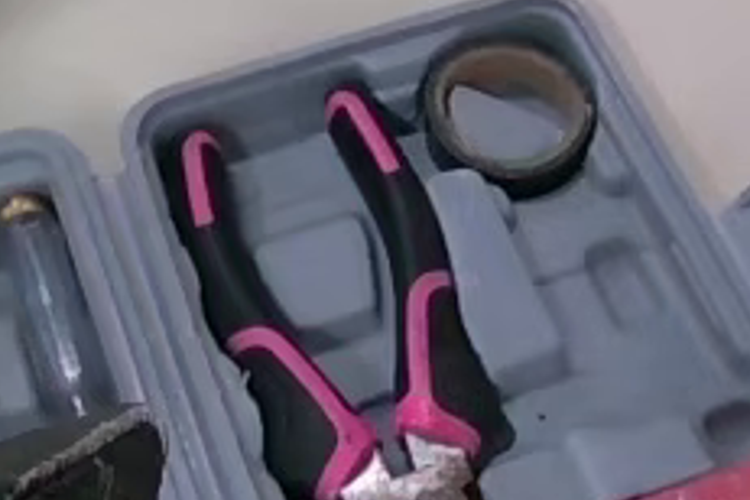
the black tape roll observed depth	32.0 centimeters
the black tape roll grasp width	4.4 centimeters
